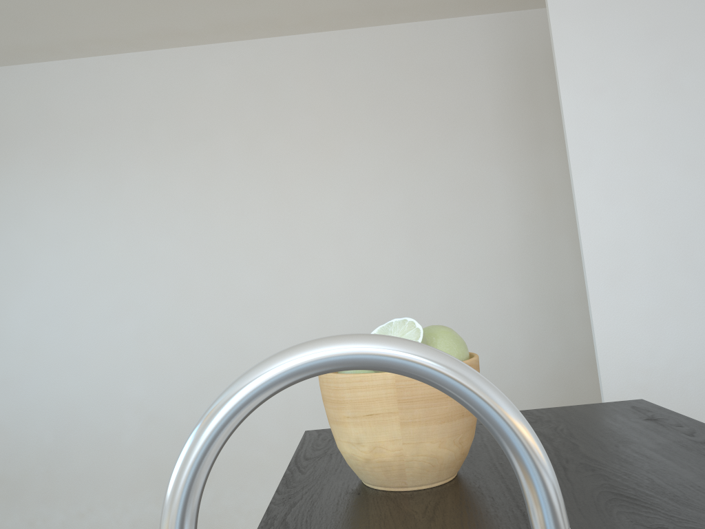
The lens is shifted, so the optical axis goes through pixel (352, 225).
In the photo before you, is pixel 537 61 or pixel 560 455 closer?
pixel 560 455

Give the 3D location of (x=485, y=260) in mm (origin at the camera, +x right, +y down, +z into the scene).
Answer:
(725, 190, 3333)

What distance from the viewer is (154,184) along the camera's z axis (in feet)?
11.3

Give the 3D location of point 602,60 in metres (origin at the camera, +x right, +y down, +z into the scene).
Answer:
(0.84, -0.56, 2.05)

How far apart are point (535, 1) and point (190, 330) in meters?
2.63

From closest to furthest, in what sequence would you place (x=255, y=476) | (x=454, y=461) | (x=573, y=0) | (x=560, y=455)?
(x=454, y=461) < (x=560, y=455) < (x=573, y=0) < (x=255, y=476)

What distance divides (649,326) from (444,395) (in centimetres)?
152

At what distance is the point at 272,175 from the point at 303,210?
26 cm

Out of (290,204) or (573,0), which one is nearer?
(573,0)

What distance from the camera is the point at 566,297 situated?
3.30 metres

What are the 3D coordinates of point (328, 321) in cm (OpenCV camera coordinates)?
(-13, 52, 332)

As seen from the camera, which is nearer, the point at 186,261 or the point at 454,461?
the point at 454,461

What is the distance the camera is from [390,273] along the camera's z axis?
3.34 m

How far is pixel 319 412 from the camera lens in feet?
10.7

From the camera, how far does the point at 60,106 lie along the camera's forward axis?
3.51 m

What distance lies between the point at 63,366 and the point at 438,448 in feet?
10.4

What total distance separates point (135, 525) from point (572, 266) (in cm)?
272

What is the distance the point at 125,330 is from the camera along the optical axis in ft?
11.0

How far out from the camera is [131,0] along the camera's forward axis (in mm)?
2952

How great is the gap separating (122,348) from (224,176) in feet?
3.61

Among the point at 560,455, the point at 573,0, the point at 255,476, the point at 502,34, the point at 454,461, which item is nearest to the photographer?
the point at 454,461

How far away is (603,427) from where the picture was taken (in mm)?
908

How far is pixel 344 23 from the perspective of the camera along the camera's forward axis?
11.3ft
